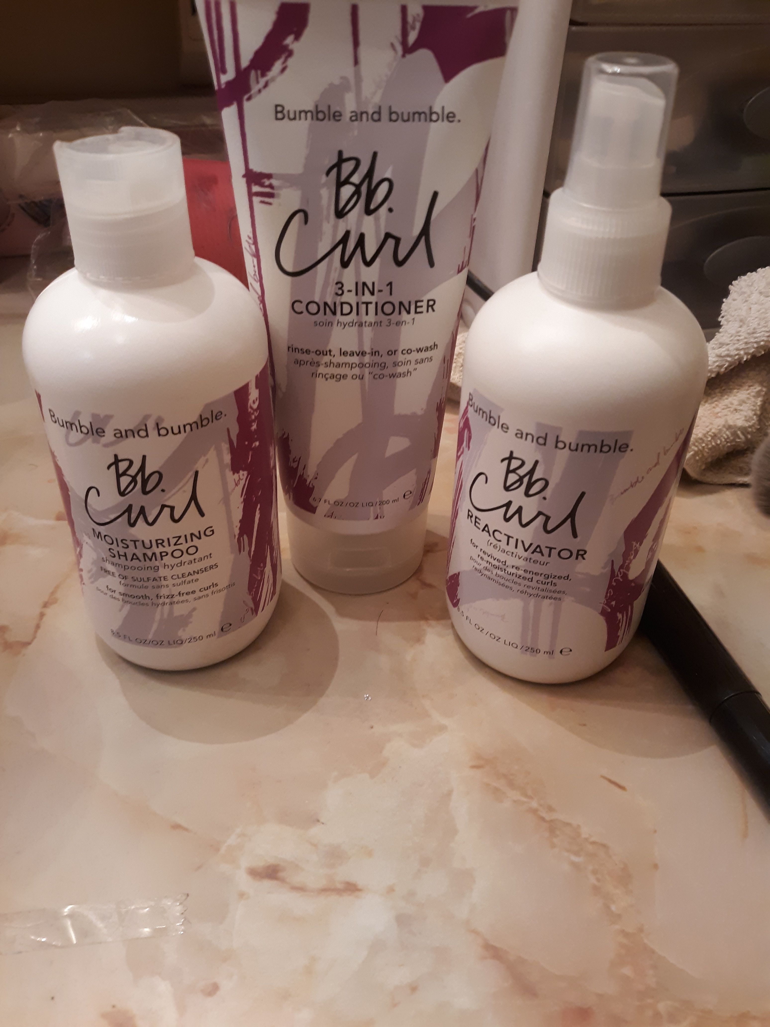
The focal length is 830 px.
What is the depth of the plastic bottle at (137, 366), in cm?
23.3
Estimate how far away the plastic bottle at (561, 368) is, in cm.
22.6
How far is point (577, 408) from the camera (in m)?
0.20
